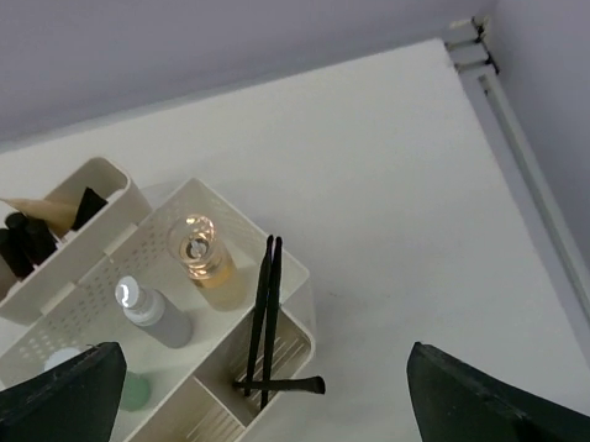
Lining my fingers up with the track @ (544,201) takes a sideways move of 10.2 inches right.
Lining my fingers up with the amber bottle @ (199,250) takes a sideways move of 1.7 inches left.
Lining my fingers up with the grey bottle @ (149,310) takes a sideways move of 3.1 inches left.
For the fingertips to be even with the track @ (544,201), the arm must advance 10.7 inches.
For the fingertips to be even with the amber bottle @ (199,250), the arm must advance 6.1 inches.
